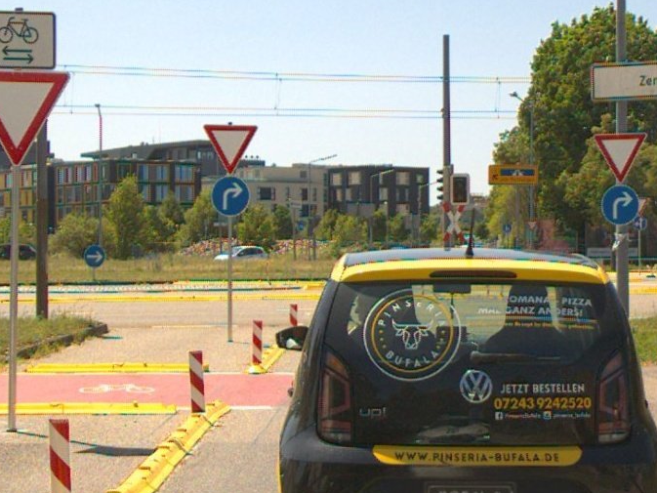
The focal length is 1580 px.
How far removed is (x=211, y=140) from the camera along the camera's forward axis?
24.6 metres

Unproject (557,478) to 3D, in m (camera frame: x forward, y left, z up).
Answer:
(6.00, -0.88, -0.85)

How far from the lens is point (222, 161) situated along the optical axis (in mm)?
24672

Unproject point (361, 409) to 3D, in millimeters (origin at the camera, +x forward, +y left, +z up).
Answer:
(6131, -128, -604)

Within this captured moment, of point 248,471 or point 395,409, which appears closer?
point 395,409

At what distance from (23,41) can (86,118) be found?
0.79m

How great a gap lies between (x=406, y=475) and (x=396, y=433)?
8.7 inches

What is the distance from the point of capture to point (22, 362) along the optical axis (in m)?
19.9

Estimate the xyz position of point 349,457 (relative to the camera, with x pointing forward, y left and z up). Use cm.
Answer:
(606, -8, -77)

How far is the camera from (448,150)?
2392 inches

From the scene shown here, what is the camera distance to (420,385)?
612 centimetres

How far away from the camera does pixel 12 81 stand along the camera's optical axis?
13158 millimetres

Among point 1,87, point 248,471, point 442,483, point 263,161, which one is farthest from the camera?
point 263,161

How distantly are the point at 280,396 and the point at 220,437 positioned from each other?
11.5ft

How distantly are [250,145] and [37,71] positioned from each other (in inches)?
385

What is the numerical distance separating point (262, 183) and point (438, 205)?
26.9 m

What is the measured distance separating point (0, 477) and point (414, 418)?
4886 millimetres

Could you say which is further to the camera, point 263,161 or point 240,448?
point 263,161

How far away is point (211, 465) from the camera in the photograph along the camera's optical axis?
10.9 m

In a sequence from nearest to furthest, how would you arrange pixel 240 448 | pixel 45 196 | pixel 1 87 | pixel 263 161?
1. pixel 240 448
2. pixel 1 87
3. pixel 263 161
4. pixel 45 196

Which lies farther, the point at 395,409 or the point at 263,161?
the point at 263,161

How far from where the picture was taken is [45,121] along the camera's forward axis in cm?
1320

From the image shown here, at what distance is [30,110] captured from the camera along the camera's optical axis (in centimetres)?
1308
